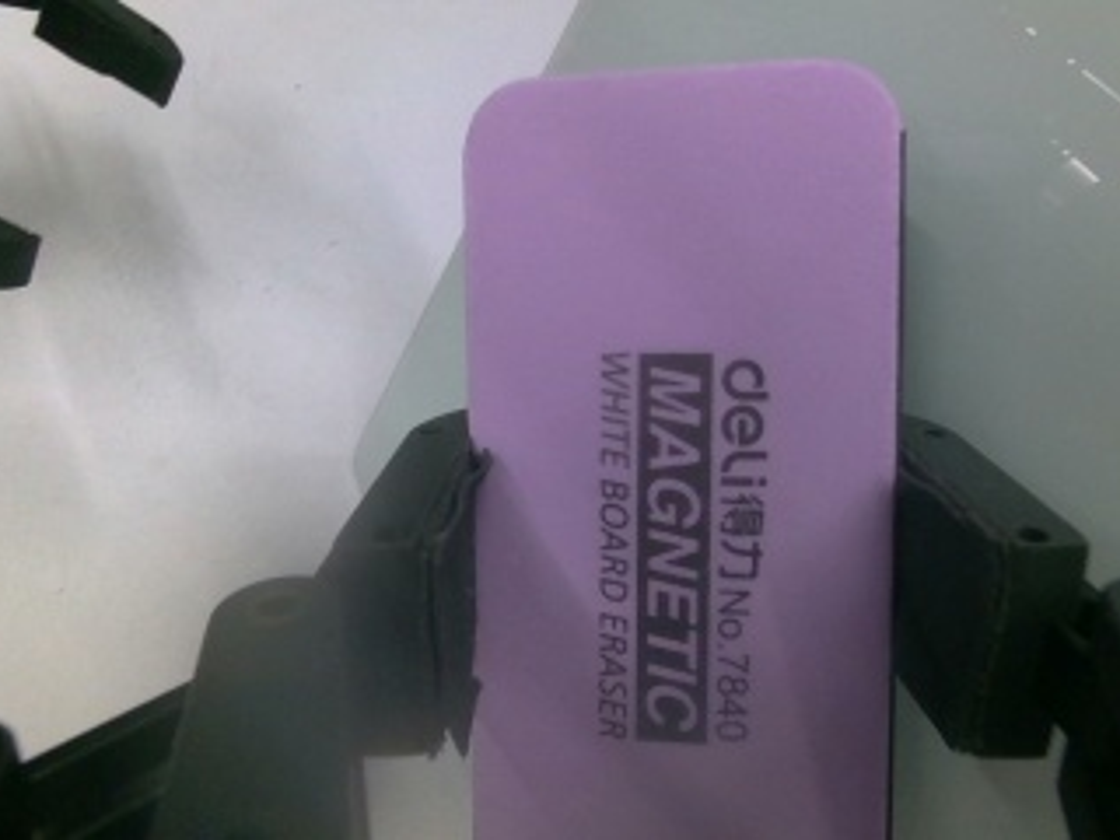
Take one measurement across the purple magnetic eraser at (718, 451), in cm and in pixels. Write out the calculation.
True span ≈ 4.6 cm
Endpoints: (488, 451), (894, 451)
Span in pixels = 894 - 488 = 406 px
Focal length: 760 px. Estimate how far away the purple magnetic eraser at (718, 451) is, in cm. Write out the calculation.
Distance from the camera = focal length * true span / span in pixels = 760 * 4.6 / 406 = 8.6 cm
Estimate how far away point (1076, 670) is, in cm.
6.7
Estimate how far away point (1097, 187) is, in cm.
10.6
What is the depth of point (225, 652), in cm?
6.2
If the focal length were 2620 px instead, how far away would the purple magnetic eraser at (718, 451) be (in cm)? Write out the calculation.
Distance from the camera = focal length * true span / span in pixels = 2620 * 4.6 / 406 = 29.7 cm
